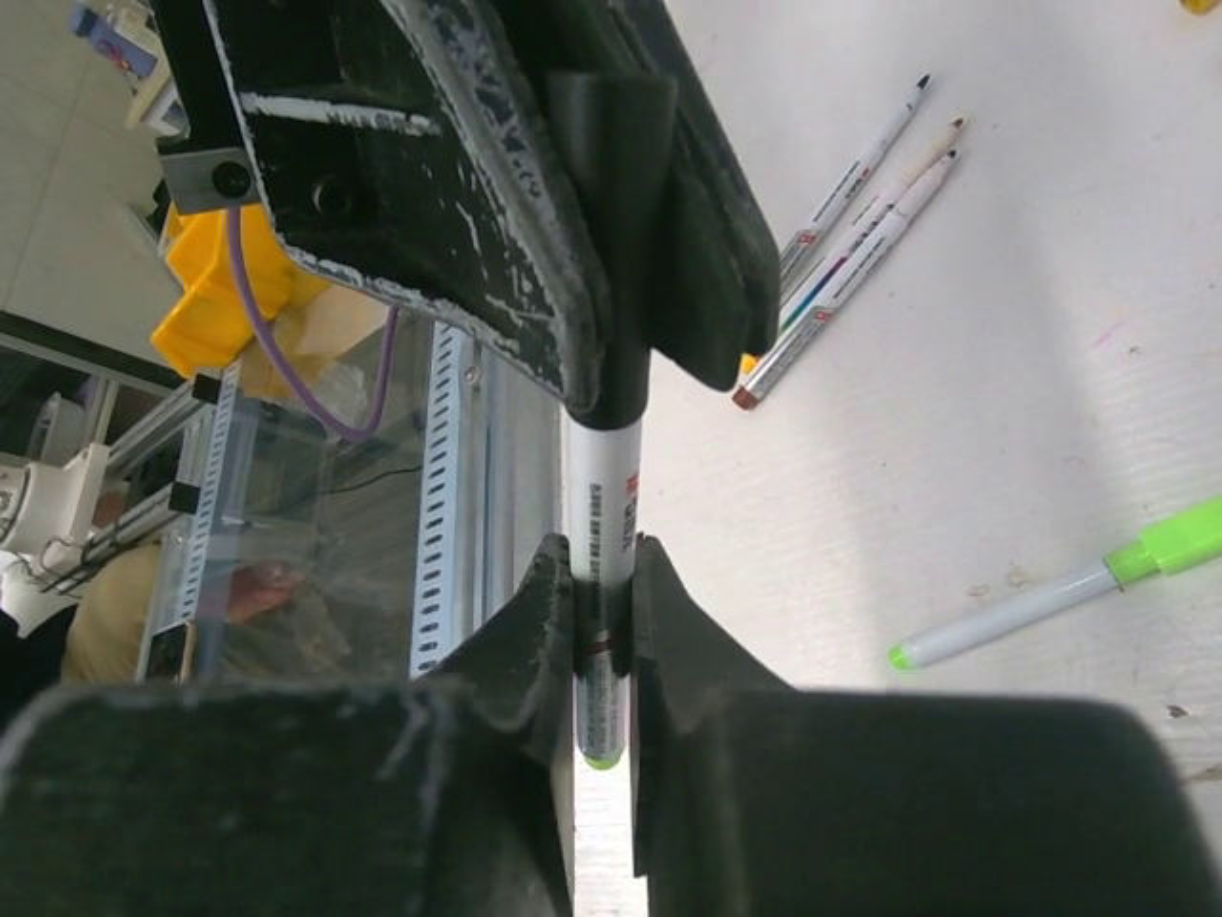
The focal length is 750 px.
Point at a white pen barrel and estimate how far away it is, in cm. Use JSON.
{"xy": [1037, 602], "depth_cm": 22.9}
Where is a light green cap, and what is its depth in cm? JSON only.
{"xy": [1186, 539], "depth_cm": 20.4}
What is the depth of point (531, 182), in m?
0.071
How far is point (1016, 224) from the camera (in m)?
0.273
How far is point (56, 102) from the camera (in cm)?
234.9
